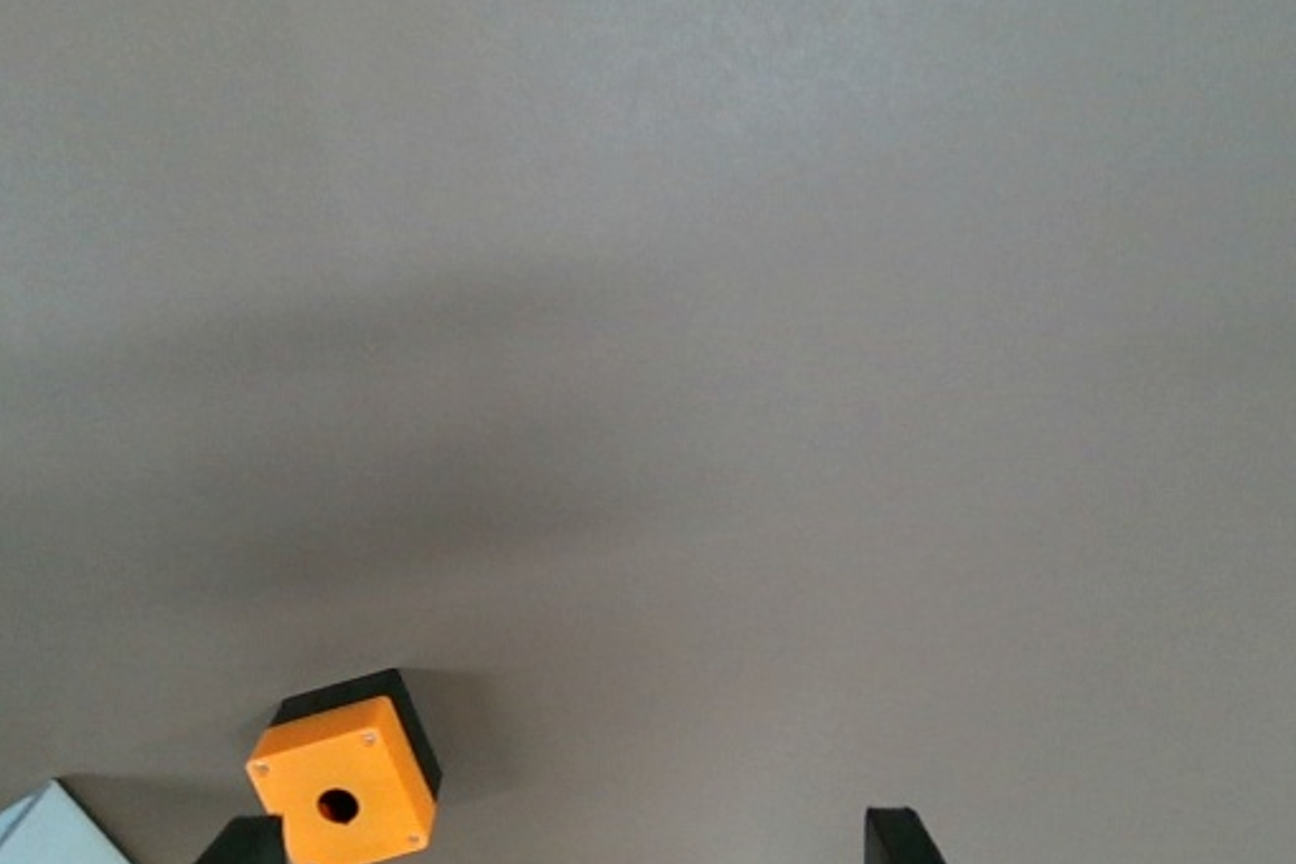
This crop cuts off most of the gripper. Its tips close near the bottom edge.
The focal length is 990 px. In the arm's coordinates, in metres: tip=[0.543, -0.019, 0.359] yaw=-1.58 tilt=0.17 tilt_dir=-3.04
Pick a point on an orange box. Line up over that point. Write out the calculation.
Orange box: at (344, 763)
Spot straight below the gripper: (599, 387)
Gap right in the picture: about -0.132 m
Gap up in the picture: about -0.179 m
Picture right, in the arm's axes = (cos(yaw), sin(yaw)) = (cos(-1.58), sin(-1.58)) = (-0.009, -1.000)
Picture up, in the arm's axes = (-sin(yaw), cos(yaw)) = (1.000, -0.009)
Move = gap right * picture right + gap up * picture up = -0.132 * (-0.009, -1.000) + (-0.179) * (1.000, -0.009) = (-0.178, 0.134) m
New position = tip + move = (0.543, -0.019) + (-0.178, 0.134) = (0.365, 0.115) m
Distance to move = sqrt((-0.178)^2 + 0.134^2) = 0.223 m
Already lined up (within 0.02 m)? 0.223 >= 0.02, so no
